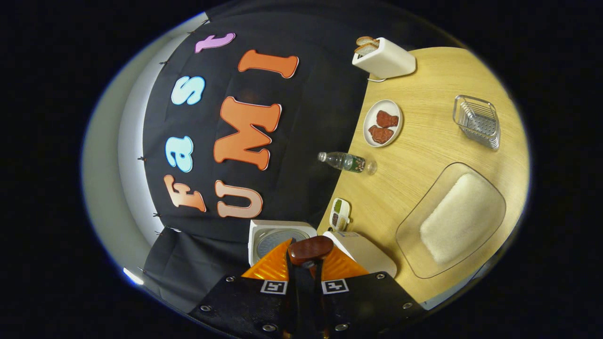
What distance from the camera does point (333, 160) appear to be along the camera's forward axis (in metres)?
0.473

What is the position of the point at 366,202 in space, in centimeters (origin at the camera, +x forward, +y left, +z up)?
(53.1, -24.1, -13.0)

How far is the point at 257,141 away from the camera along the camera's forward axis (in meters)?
0.707

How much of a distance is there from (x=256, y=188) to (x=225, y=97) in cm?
58.4

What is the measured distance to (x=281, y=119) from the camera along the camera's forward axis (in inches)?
26.73

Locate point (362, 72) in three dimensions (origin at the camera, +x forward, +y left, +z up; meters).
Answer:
(0.596, -0.316, 0.616)

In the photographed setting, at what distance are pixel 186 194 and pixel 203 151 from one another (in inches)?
15.49

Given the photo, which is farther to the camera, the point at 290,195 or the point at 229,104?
the point at 290,195

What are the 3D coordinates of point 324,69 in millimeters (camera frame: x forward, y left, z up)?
(582, -104, 582)

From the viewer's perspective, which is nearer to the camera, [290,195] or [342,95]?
[342,95]

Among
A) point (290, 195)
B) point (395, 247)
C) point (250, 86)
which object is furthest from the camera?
point (290, 195)

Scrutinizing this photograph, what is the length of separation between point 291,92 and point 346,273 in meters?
0.751

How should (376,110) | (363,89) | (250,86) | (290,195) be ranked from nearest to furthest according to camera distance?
(376,110), (250,86), (363,89), (290,195)

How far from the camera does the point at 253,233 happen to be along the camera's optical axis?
0.376 meters

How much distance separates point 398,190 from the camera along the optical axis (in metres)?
0.384

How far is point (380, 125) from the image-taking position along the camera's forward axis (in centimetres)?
48.2

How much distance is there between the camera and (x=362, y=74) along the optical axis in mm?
601

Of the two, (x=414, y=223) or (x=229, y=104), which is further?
(x=229, y=104)

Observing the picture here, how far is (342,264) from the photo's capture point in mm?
87

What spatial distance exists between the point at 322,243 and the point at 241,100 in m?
0.744

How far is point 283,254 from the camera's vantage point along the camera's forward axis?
0.103m

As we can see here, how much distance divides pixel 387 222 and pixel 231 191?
2.654 feet

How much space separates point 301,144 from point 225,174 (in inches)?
18.04
